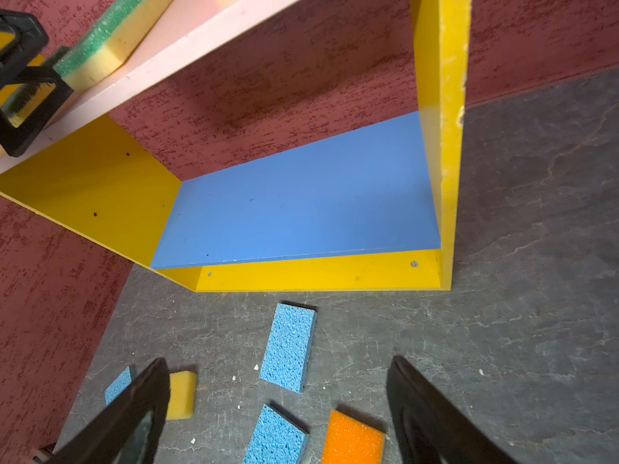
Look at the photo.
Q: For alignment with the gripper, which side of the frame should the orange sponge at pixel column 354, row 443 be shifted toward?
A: Left.
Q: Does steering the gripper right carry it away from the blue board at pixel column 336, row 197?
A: No.
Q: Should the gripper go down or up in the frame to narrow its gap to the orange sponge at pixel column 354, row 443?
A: Down.
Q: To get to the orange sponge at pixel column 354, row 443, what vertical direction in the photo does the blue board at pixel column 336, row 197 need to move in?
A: Down.
